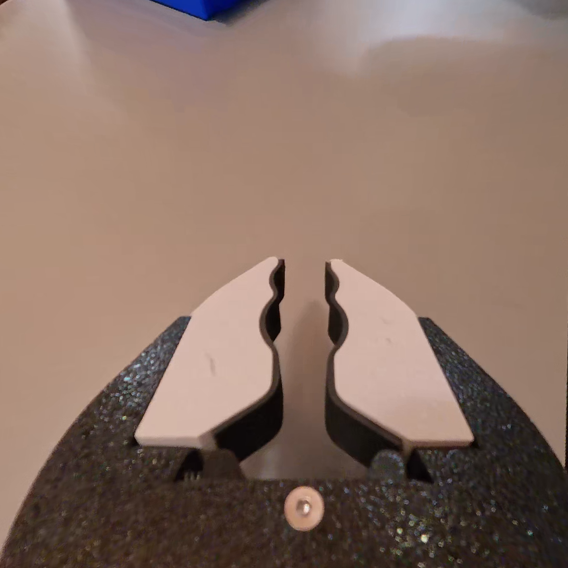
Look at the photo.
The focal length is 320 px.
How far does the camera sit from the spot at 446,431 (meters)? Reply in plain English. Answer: 0.061m, roughly.
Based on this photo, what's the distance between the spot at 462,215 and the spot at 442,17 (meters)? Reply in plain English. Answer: It comes to 0.252m.
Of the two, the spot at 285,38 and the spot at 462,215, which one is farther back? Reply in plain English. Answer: The spot at 285,38 is further.
